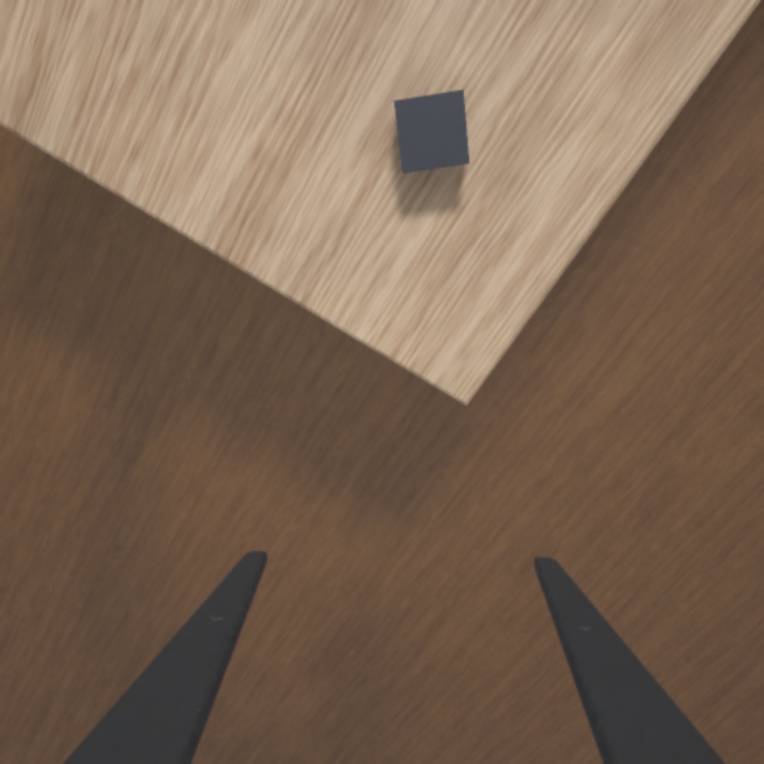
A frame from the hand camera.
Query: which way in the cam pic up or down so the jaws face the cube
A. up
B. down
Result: A
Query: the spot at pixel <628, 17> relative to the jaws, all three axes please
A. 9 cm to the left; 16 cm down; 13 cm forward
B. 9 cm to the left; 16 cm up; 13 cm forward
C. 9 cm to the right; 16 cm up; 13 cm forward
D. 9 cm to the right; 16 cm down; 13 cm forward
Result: C
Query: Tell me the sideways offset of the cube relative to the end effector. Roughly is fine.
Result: 1 cm to the right
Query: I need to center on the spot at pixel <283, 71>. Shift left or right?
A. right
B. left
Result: B
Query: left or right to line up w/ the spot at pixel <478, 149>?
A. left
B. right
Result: B
